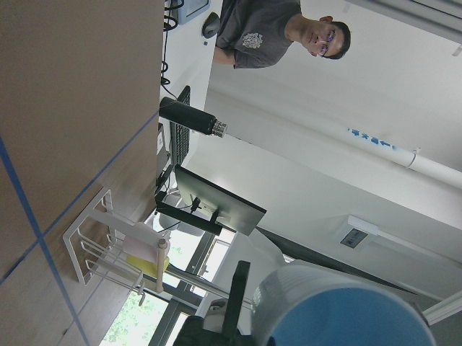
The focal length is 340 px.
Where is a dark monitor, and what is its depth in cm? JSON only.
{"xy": [236, 214], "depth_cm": 115.6}
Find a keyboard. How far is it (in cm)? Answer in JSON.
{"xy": [178, 132], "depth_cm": 134.3}
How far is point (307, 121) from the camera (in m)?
2.543
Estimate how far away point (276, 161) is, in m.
2.484
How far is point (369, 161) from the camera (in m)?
2.554
